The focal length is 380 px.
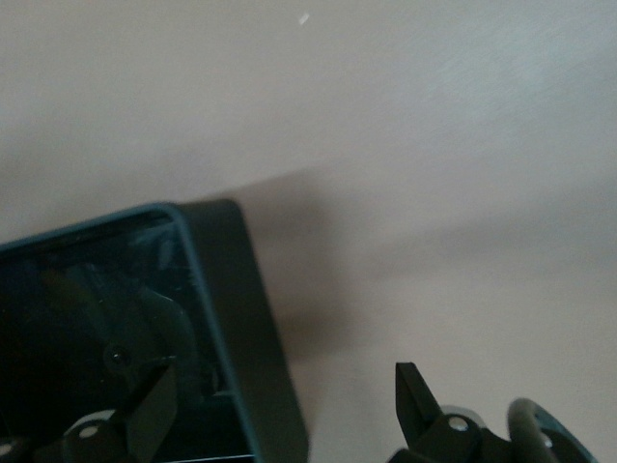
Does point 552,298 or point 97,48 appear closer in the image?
point 552,298

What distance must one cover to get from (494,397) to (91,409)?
0.339 metres

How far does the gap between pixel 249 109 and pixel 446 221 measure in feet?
0.531

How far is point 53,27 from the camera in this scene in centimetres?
28.5

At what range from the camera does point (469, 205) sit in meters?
0.256

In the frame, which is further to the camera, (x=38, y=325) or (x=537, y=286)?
(x=38, y=325)

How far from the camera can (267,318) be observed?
0.279 metres

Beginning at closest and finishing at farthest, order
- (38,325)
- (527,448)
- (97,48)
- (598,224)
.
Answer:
(527,448)
(598,224)
(97,48)
(38,325)

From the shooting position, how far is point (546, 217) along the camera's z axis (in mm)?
249

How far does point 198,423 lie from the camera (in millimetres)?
307

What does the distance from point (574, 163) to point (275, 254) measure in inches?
8.40

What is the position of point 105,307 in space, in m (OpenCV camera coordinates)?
(-0.166, 0.063, 0.305)

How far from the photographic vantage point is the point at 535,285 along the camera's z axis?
0.849ft

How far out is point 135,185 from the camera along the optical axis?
298 mm

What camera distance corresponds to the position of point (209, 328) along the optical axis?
29.1 cm

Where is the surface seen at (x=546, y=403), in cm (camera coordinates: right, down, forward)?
(17.7, 12.8, 27.4)

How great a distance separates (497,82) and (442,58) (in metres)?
0.038

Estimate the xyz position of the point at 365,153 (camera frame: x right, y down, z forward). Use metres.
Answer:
(0.040, -0.055, 0.262)

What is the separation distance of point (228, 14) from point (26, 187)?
0.738ft

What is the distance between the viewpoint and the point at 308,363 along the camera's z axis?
30.4cm

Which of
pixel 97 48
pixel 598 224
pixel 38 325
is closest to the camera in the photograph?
pixel 598 224

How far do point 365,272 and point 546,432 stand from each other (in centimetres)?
18.7

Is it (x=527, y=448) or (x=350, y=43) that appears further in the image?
(x=350, y=43)
